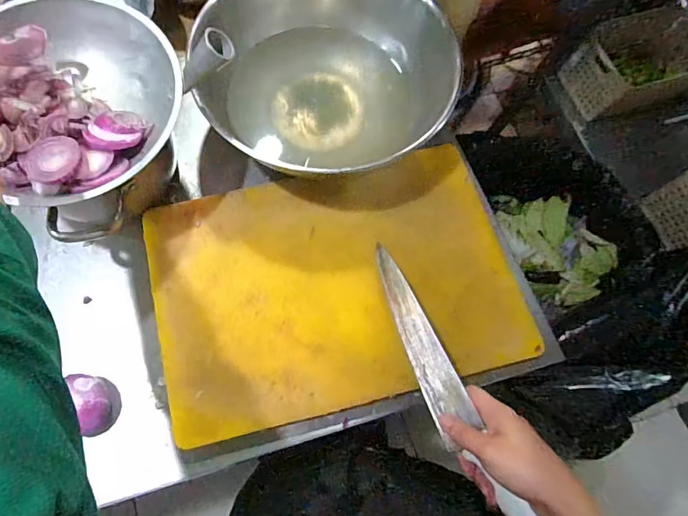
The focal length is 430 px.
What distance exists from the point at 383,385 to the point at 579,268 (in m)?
0.81

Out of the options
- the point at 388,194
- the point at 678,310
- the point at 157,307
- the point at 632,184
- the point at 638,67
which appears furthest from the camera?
the point at 638,67

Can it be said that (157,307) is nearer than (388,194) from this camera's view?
Yes

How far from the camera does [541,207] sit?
1.15m

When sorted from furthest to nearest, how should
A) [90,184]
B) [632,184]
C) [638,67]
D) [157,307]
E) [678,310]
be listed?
[638,67]
[632,184]
[678,310]
[157,307]
[90,184]

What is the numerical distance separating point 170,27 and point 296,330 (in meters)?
0.57

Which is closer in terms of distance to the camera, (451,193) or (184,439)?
(184,439)

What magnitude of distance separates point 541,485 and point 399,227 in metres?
0.32

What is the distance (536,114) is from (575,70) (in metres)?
0.17

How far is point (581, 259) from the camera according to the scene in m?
1.14

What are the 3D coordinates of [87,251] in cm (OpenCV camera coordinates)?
(-34.8, -0.8, 53.4)

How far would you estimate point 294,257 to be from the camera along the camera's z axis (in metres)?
0.55

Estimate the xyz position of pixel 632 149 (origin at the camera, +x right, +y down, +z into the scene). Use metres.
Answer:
(0.641, -0.249, 1.073)

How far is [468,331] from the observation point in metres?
0.57

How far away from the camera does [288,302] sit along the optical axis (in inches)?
20.95

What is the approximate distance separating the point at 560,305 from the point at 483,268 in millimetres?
627

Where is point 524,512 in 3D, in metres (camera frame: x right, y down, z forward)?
(0.160, 0.233, 0.430)

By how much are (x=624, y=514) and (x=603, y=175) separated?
3.926 feet

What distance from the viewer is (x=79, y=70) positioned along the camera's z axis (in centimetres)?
49.8

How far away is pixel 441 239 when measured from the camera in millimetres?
608

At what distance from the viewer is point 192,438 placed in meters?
0.46

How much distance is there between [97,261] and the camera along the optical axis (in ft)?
1.75

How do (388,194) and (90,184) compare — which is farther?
(388,194)
